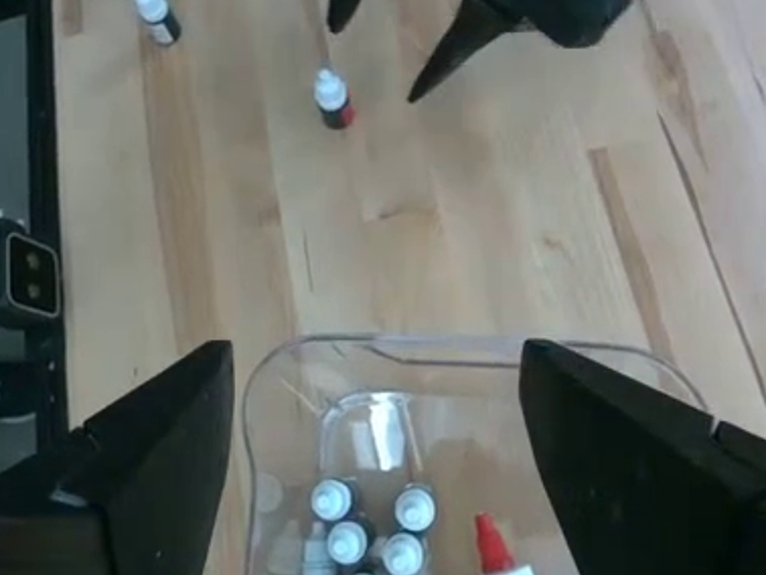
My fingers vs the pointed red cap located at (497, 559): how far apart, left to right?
Just about 0.064m right.

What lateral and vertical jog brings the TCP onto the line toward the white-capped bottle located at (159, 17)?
Adjust 0.118m left and 0.055m up.

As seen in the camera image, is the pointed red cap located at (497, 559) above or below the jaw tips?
In the camera image, the pointed red cap located at (497, 559) is below the jaw tips.

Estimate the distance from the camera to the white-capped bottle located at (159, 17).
Approximately 0.414m.

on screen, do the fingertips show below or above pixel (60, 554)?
The fingertips appear above pixel (60, 554) in the picture.

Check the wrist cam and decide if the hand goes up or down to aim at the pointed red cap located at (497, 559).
In the picture, down.

